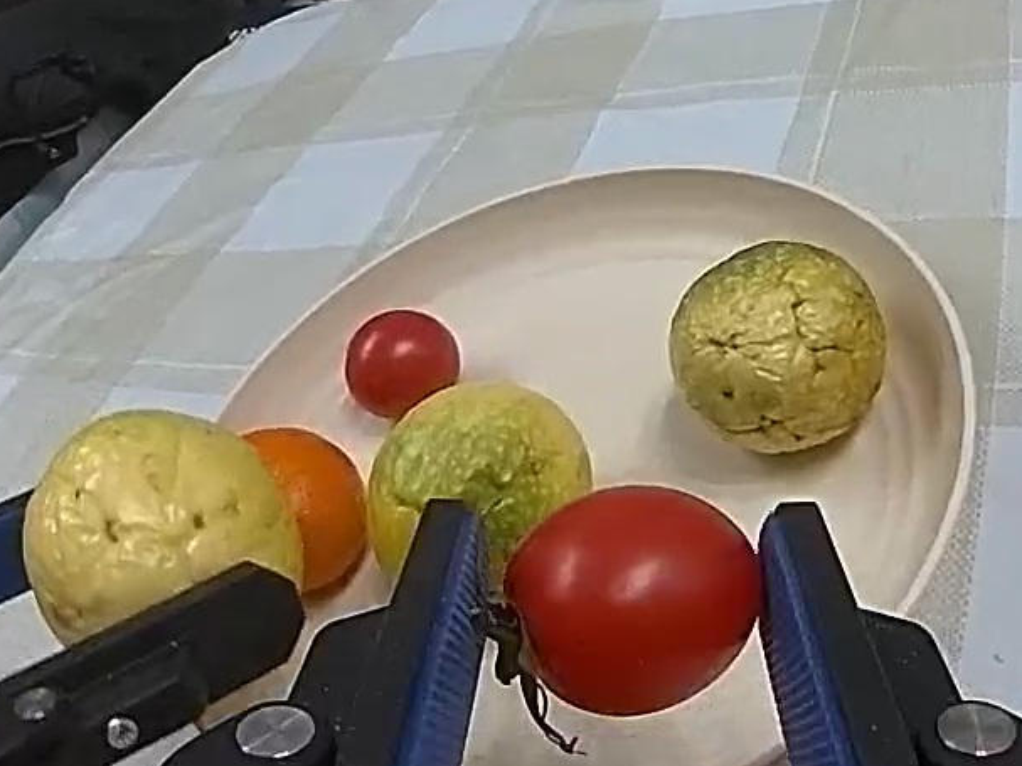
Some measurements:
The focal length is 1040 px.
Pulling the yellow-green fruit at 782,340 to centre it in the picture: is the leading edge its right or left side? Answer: Left.
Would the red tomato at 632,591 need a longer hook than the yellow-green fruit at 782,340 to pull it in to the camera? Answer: No.
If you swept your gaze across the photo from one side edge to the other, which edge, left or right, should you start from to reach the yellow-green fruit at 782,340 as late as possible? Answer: Left.
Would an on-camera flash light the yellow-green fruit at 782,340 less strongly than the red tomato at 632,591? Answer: Yes.
